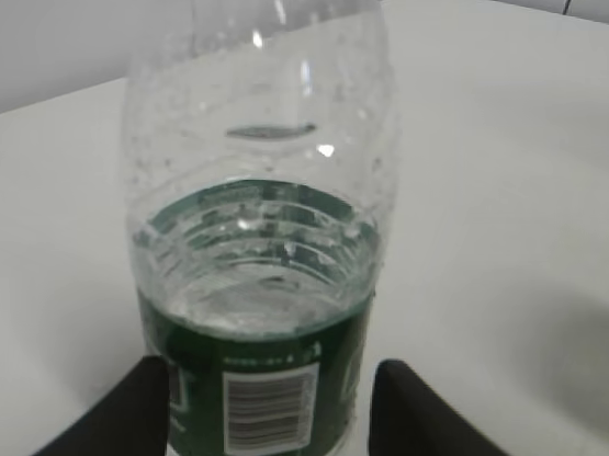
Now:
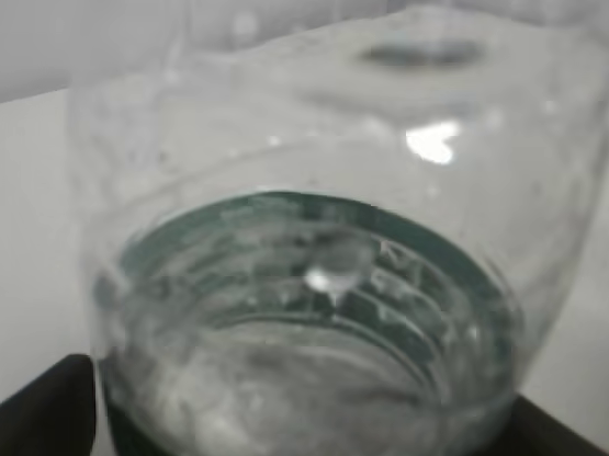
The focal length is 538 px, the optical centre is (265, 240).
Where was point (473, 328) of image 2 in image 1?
moved
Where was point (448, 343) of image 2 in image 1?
moved
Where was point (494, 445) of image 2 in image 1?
on the gripper
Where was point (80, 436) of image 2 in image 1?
on the gripper
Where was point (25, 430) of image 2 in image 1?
on the gripper
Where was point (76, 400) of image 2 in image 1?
on the gripper
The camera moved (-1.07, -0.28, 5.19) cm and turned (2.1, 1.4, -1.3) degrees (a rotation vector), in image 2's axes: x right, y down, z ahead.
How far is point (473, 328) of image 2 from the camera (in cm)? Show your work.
Match in image 1: it moved, so can't triangulate
Depth by eye ≈ 19.5 cm
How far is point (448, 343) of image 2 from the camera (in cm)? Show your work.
Match in image 1: it moved, so can't triangulate
Depth by eye ≈ 18.8 cm
